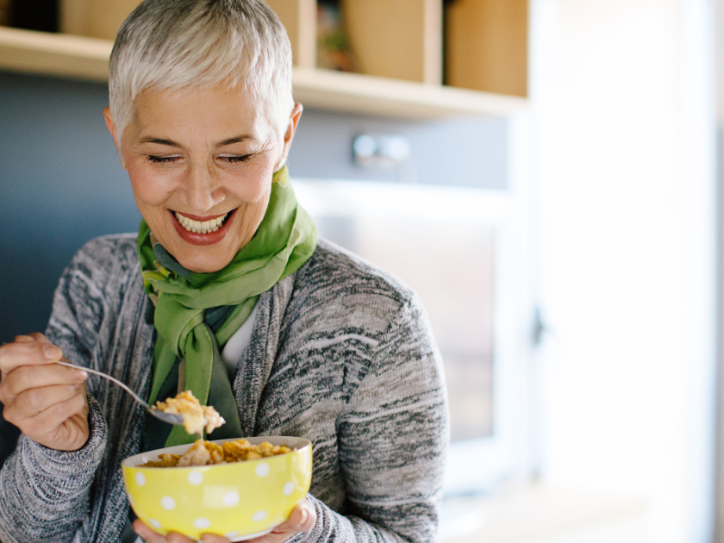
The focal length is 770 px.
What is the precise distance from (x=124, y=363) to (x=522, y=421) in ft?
6.23

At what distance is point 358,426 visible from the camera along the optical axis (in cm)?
96

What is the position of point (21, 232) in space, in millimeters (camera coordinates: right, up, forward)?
(-709, 82, 1630)

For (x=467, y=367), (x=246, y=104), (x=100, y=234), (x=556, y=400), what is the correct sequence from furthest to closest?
(x=556, y=400) > (x=467, y=367) > (x=100, y=234) > (x=246, y=104)

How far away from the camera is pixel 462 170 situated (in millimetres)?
2434

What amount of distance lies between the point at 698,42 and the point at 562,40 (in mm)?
635

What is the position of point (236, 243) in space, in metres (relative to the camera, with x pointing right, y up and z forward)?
(-0.15, 0.03, 0.95)

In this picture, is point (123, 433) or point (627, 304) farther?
point (627, 304)

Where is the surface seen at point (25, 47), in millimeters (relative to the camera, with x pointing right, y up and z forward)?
(-606, 403, 1412)

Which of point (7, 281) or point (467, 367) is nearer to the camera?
point (7, 281)

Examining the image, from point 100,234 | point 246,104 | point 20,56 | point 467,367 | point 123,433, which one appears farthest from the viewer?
point 467,367

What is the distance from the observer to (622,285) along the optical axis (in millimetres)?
2801

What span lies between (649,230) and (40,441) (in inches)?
96.1

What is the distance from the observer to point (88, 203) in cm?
173

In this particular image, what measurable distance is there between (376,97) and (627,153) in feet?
4.29

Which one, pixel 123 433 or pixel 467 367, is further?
pixel 467 367

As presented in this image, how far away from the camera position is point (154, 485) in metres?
0.71

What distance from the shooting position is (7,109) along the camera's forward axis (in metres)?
1.62

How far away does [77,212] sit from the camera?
5.61ft

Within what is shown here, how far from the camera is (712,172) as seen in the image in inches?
119

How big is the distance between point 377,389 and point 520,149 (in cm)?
182

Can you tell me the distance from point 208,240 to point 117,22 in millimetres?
777

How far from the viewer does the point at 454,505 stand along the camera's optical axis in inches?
85.4
